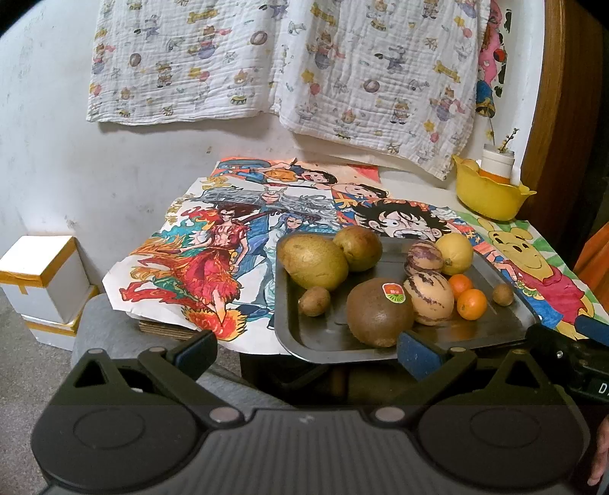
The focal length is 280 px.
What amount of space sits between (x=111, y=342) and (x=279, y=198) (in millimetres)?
350

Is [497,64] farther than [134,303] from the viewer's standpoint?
Yes

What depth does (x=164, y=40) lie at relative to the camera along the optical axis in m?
0.431

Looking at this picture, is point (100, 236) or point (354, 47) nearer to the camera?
point (354, 47)

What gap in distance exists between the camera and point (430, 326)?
10.21 inches

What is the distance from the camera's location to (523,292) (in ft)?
0.987

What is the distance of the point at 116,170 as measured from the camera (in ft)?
2.038

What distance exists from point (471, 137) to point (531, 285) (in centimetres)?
47.3

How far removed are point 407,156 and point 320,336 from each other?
1.770 feet

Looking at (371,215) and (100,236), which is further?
(100,236)

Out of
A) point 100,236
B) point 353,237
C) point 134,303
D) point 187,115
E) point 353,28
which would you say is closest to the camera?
point 134,303

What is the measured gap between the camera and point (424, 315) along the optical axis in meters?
0.239

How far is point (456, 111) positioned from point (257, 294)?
24.21 inches

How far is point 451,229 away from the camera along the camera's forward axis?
473 millimetres

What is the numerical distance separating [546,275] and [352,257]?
40.8cm

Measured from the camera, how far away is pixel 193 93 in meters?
0.522

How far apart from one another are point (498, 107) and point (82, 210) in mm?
1267

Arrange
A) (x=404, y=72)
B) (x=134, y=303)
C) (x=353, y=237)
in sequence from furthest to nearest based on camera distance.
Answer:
(x=404, y=72) → (x=353, y=237) → (x=134, y=303)

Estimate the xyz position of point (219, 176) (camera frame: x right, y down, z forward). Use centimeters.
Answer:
(-16.8, -16.6, 50.2)

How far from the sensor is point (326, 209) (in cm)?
46.1

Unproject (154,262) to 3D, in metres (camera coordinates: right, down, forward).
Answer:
(-0.164, -0.001, 0.271)

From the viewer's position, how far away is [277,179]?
561 mm

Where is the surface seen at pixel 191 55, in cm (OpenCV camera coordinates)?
(-26.2, -47.1, 46.7)
